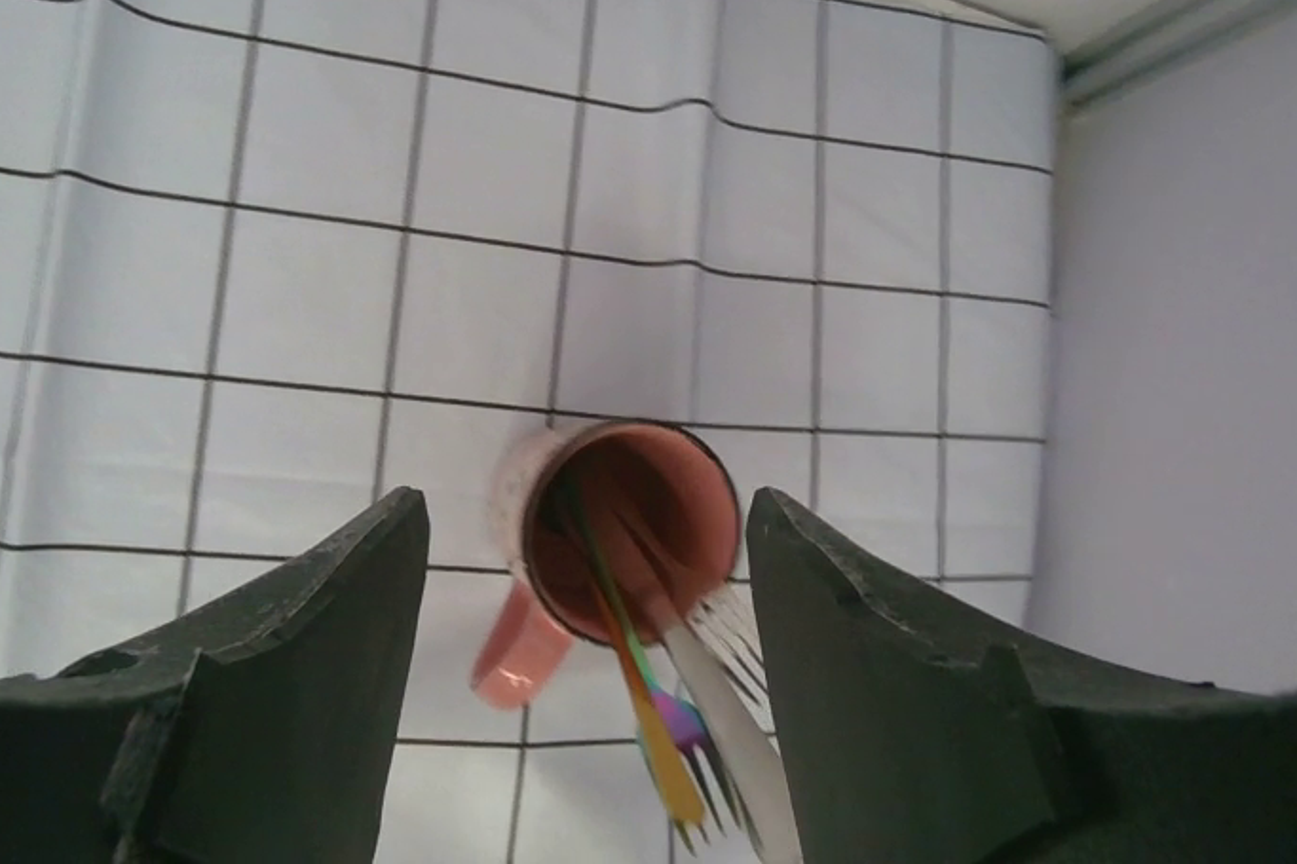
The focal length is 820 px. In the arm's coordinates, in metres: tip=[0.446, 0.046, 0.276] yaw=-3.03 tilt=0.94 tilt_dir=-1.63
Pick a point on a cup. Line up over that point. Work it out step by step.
Cup: pixel (665, 469)
Where the gripper would land: (471, 459)
Offset right in the image ≈ 0.072 m
Offset up in the image ≈ -0.002 m
Image right, in the arm's axes = (cos(yaw), sin(yaw)) = (cos(-3.03), sin(-3.03)) = (-0.994, -0.111)
Image up, in the arm's axes = (-sin(yaw), cos(yaw)) = (0.111, -0.994)
Move = offset right × image right + offset up × image up = 0.072 × (-0.994, -0.111) + (-0.002) × (0.111, -0.994) = (-0.072, -0.006) m
Goal = tip + move = (0.446, 0.046) + (-0.072, -0.006) = (0.374, 0.040) m
Distance to move = √((-0.072)² + (-0.006)²) = 0.072 m
Lined up to begin with (within 0.02 m)? 0.072 ≥ 0.02, so no
